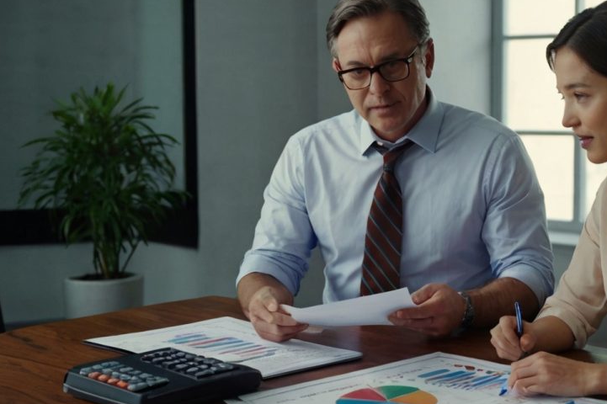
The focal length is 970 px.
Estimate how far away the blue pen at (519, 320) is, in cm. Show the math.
Edge pixels: (516, 300), (519, 339)
True span across the view ≈ 6.8 cm
Span in the image = √((519 − 516)² + (339 − 300)²) = 39 px
Depth = focal length × true span / span in the image = 970 × 6.8 / 39 = 169.1 cm
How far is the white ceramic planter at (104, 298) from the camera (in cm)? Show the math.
Edge pixels: (65, 298), (143, 288)
True span across the view ≈ 36.7 cm
Span in the image = √((143 − 65)² + (298 − 288)²) = 79 px
Depth = focal length × true span / span in the image = 970 × 36.7 / 79 = 450.6 cm
